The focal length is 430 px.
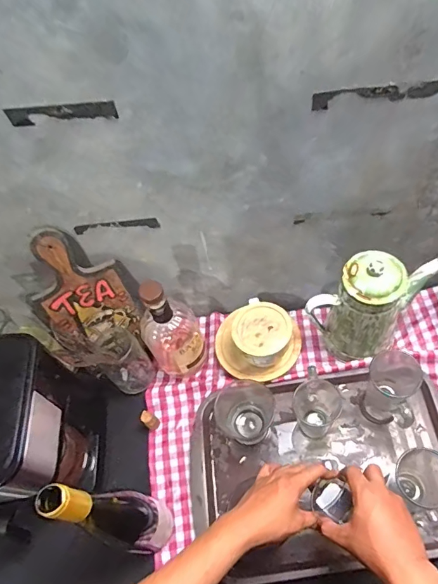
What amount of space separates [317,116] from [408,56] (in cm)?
11.3

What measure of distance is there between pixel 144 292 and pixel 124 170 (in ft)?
0.537

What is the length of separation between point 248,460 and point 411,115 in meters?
0.558

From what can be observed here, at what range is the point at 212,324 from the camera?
0.847m

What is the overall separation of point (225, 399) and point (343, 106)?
48.3 centimetres

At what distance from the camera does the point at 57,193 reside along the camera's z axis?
2.040 feet

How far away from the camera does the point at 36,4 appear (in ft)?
1.438

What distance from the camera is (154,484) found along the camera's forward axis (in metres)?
0.696

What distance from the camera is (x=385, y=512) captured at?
439 millimetres

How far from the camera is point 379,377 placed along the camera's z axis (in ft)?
2.262

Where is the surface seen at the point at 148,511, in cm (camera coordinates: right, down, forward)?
(-9.7, 30.5, 58.1)

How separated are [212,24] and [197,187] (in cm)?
20.6

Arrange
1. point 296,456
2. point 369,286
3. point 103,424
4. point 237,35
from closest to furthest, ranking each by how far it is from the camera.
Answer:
point 237,35
point 369,286
point 296,456
point 103,424

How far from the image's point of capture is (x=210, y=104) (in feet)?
1.700

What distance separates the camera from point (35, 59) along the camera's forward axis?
0.474m

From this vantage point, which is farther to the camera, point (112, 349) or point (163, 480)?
point (112, 349)

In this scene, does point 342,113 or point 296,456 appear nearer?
point 342,113

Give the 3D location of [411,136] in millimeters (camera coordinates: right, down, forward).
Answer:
(247, -196, 544)

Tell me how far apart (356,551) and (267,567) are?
209 millimetres

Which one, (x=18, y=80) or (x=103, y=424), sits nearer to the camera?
(x=18, y=80)

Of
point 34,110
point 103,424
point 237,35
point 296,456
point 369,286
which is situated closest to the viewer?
point 237,35

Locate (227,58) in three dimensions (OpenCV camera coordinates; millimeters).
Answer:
(12, -242, 477)

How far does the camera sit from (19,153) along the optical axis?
22.74 inches
